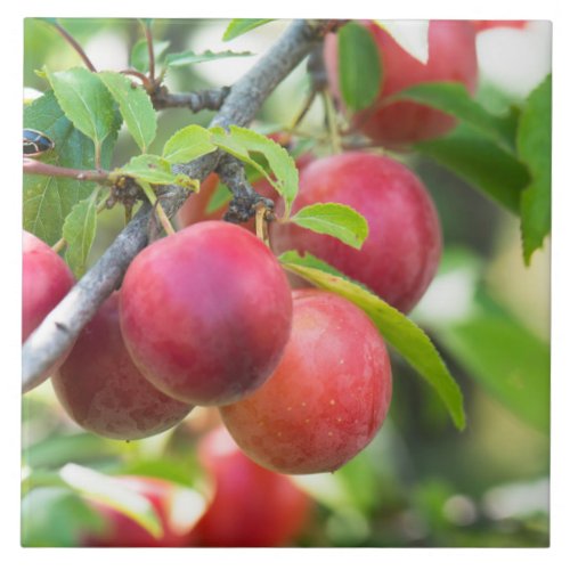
<question>Estimate the depth separation of the surface at [414, 100] relative to the pink-red fruit at [205, 312]. I need it in centimetres.</question>
<answer>approx. 13.5 centimeters</answer>
<question>Give the 3D distance separating the unripe plum at [318, 390] and the pink-red fruit at [205, 312]. I need it in centimetres.</question>
<answer>approx. 4.6 centimeters</answer>
<question>How far into the scene is the unripe plum at [318, 390], counting from the camera in centimetres?</question>
<answer>approx. 37.2 centimeters</answer>
<question>What's the distance between the surface at [153, 257] and the tree branch at [172, 198] in centimetres?</question>
<answer>approx. 2.7 centimeters</answer>
<question>Judging from the image, how far is the surface at [309, 456] from the surface at [331, 332] in centimetres?</question>
<answer>approx. 2.9 centimeters</answer>
<question>Give me the range from the camera to the tree branch at [172, 198]. I need it in centimetres.</question>
<answer>approx. 36.2 centimeters</answer>
